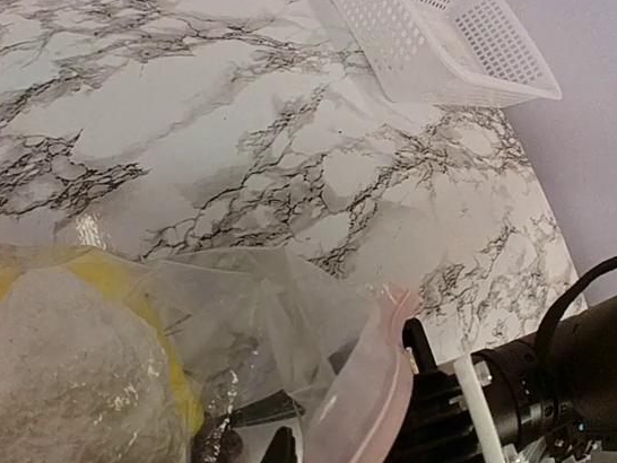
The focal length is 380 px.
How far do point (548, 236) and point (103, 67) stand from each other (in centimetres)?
59.4

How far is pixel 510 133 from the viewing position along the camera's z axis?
1.765 ft

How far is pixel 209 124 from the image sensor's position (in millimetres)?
278

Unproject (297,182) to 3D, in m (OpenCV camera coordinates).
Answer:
(-0.008, -0.039, 0.300)

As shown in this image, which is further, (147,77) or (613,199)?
(613,199)

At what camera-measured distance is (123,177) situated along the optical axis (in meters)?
0.232

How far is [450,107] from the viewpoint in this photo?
0.461 meters

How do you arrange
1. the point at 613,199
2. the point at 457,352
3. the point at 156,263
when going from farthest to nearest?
the point at 613,199 > the point at 457,352 > the point at 156,263

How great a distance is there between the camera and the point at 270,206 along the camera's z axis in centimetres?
28.0

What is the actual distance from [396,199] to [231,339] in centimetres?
20.1

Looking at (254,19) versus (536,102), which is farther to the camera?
(536,102)

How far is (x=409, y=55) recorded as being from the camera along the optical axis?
0.323 meters

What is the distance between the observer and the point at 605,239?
19.80 inches

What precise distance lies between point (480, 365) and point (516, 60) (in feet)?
1.765

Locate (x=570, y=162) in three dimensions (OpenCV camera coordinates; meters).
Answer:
(0.428, -0.117, 0.518)

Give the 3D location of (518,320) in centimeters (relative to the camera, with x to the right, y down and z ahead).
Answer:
(24.6, 10.2, 39.3)

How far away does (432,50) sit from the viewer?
29.2 centimetres

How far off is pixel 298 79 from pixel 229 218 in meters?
0.162

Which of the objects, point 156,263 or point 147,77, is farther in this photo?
point 147,77

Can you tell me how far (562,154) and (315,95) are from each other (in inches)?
17.70

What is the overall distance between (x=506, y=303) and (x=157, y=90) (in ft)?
1.348

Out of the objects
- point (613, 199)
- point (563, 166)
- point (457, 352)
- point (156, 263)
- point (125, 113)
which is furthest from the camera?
point (563, 166)

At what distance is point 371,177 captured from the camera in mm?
342
